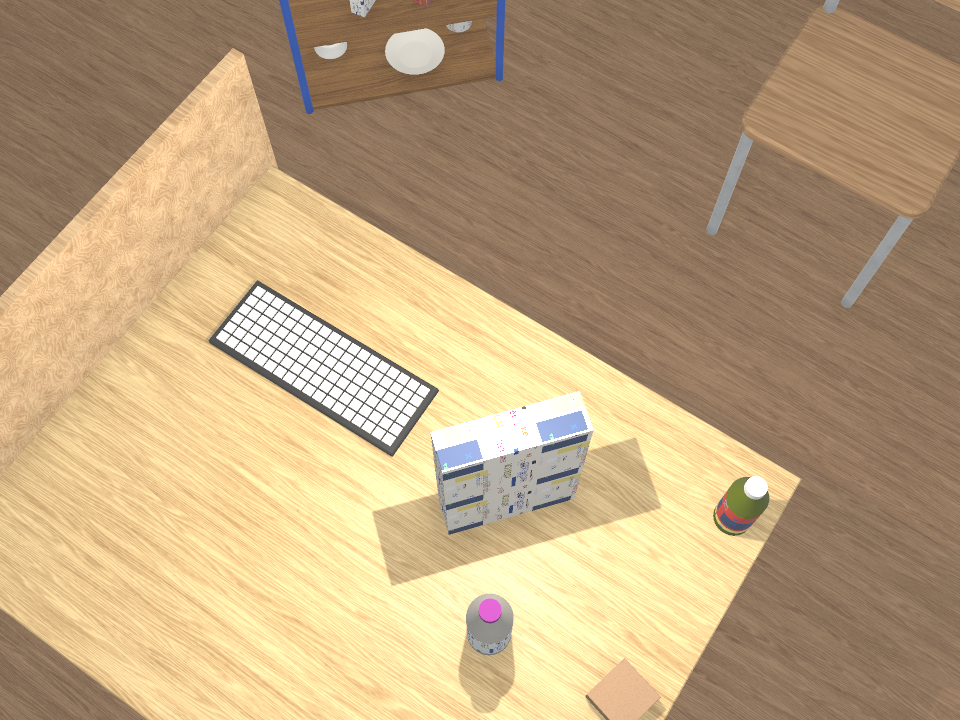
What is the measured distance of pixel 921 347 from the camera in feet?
8.79

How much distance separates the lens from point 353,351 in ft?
5.73

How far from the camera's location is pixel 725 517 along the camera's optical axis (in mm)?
1598

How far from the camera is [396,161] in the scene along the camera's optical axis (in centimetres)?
289.1

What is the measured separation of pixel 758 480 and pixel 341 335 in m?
0.69

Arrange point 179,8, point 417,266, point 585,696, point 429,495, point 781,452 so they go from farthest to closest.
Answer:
point 179,8 → point 781,452 → point 417,266 → point 429,495 → point 585,696

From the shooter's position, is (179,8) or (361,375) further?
(179,8)

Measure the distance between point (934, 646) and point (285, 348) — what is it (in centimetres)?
159.2

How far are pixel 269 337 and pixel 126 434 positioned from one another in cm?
26.7

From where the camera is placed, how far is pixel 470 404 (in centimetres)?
173.0

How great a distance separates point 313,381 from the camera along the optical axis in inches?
67.99

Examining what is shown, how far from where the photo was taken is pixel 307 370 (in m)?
1.73

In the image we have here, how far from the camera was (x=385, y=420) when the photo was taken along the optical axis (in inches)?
66.97

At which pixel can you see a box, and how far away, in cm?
[623, 694], 152.9 cm

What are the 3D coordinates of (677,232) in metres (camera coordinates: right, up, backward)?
(0.506, 0.327, -2.806)

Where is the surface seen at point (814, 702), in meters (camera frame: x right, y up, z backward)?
(0.717, -0.734, -2.348)

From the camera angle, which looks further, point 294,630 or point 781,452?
point 781,452

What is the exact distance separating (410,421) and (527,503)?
231 mm
